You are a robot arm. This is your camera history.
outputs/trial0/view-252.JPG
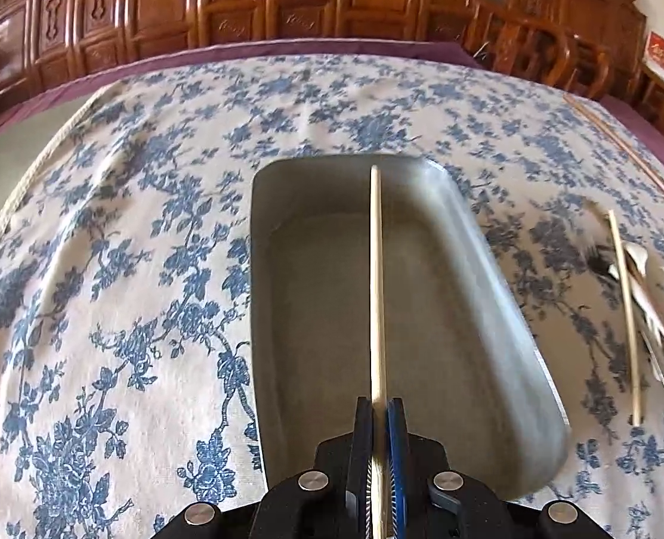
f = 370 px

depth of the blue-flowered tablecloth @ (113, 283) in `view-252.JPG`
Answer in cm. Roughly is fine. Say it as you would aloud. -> twenty-three centimetres
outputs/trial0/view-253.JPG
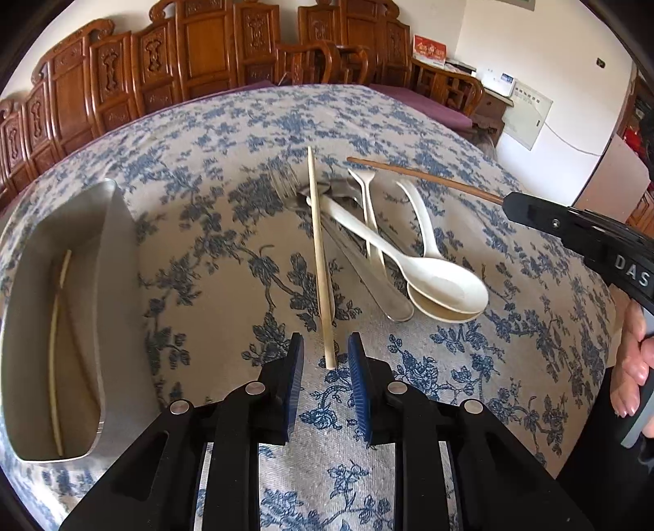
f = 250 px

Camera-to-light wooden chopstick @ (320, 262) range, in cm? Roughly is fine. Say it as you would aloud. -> sixteen centimetres
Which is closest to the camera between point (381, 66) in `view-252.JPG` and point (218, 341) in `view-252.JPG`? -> point (218, 341) in `view-252.JPG`
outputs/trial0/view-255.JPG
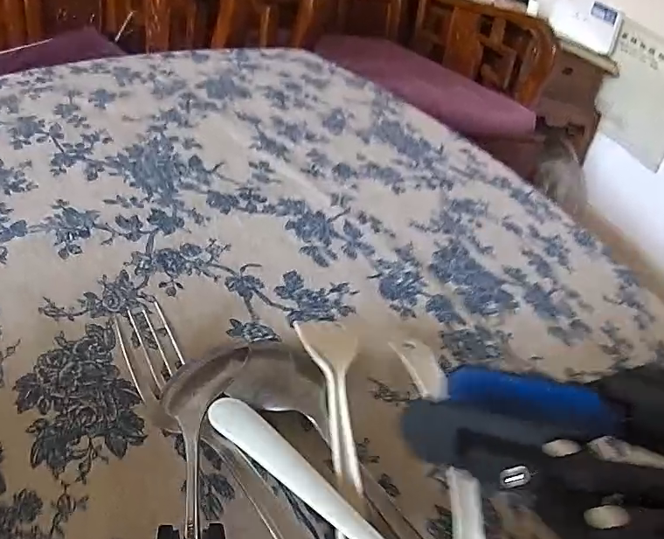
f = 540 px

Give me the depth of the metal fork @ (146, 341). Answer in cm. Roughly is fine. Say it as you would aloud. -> twenty-two centimetres
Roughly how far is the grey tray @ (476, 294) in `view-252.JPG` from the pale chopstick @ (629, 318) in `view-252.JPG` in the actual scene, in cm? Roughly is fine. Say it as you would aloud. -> fourteen centimetres
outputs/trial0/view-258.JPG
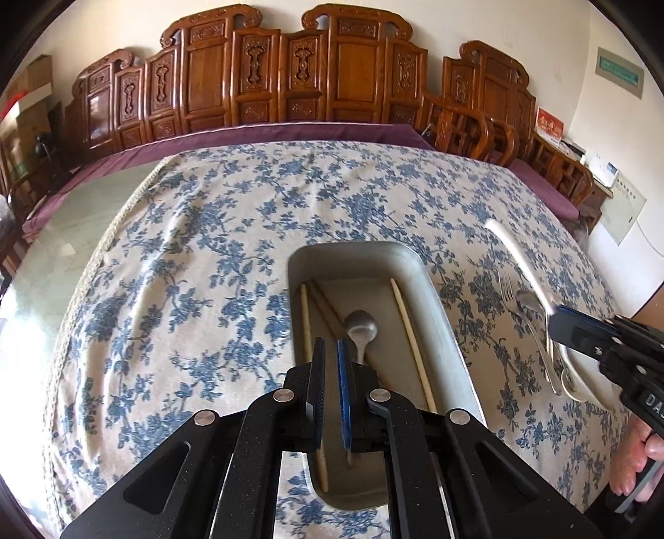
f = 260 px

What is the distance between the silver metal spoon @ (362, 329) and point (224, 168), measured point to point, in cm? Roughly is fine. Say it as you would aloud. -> forty centimetres
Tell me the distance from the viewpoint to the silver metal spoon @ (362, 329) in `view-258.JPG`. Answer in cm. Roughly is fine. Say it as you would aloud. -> twenty-three centimetres
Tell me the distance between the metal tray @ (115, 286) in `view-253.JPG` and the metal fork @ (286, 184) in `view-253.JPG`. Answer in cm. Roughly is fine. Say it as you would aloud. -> seventeen centimetres
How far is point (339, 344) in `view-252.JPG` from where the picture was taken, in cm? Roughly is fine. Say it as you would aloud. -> twenty centimetres
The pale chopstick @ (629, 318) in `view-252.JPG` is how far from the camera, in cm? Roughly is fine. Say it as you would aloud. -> twenty-one centimetres
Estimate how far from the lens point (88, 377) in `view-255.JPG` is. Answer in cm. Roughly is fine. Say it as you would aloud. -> nineteen centimetres
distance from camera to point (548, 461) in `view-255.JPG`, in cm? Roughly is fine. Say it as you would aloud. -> twelve centimetres
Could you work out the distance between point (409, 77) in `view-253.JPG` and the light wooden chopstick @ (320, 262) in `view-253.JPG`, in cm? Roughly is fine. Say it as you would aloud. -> one hundred sixty centimetres
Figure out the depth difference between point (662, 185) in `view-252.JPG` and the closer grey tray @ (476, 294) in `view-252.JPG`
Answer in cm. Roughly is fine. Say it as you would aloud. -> twenty centimetres
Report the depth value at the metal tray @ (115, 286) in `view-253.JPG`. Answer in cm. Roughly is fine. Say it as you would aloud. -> eleven centimetres
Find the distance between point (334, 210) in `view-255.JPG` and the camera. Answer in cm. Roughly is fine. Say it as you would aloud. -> thirty-four centimetres
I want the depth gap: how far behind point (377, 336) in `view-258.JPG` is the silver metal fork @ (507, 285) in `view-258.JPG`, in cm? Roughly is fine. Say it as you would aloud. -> six centimetres
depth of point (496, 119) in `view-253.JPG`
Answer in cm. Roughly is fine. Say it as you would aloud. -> one hundred ten centimetres
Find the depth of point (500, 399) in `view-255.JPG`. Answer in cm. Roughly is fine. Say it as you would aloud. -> fifteen centimetres
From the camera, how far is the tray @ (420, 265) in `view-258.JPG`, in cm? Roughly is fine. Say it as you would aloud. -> twenty-three centimetres
